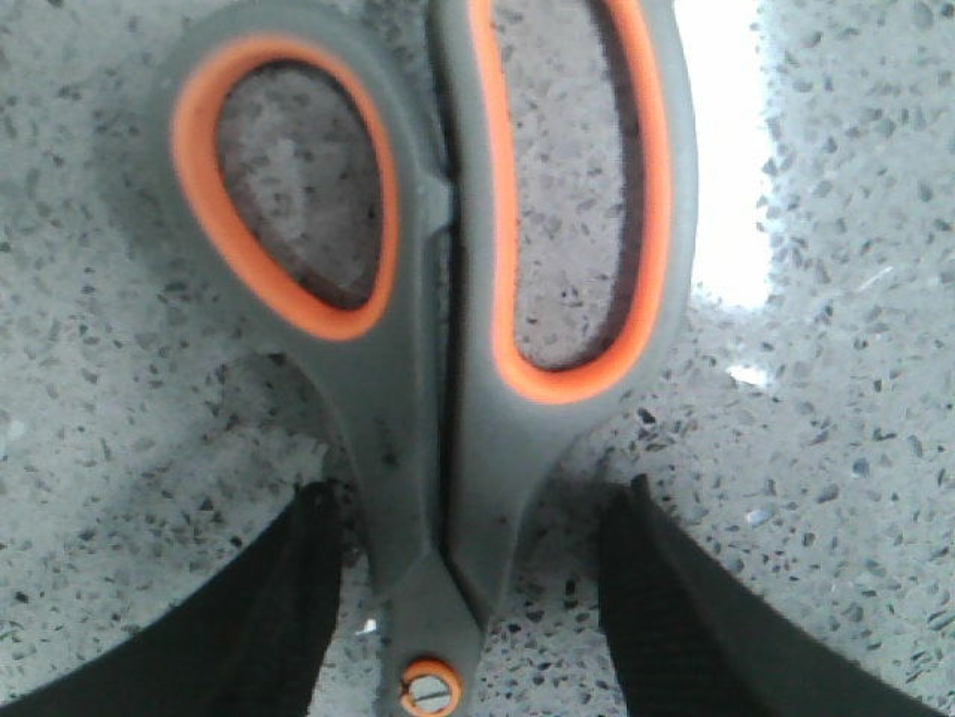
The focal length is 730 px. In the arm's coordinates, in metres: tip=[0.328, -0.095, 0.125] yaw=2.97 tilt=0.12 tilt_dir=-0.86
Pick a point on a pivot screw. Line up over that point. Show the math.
Pivot screw: at (430, 692)
Going straight down, the gripper lands at: (476, 531)
Error right in the picture ≈ -0.007 m
Error up in the picture ≈ -0.031 m
Picture right, in the arm's axes = (cos(yaw), sin(yaw)) = (cos(2.97), sin(2.97)) = (-0.985, 0.171)
Picture up, in the arm's axes = (-sin(yaw), cos(yaw)) = (-0.171, -0.985)
Move = error right * picture right + error up * picture up = -0.007 * (-0.985, 0.171) + (-0.031) * (-0.171, -0.985) = (0.012, 0.029) m
Target = tip + move = (0.328, -0.095) + (0.012, 0.029) = (0.340, -0.066) m
Length of the move = sqrt(0.012^2 + 0.029^2) = 0.031 m
Lined up to begin with (within 0.02 m)? 0.031 >= 0.02, so no
